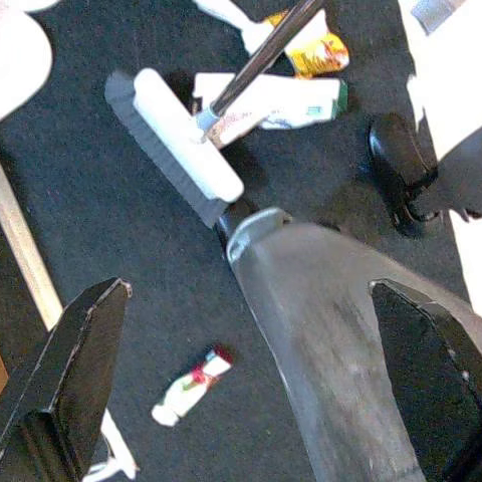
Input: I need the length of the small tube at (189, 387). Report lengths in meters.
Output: 0.161
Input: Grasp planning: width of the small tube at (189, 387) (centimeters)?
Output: 4.6
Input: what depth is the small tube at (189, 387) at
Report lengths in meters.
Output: 0.637
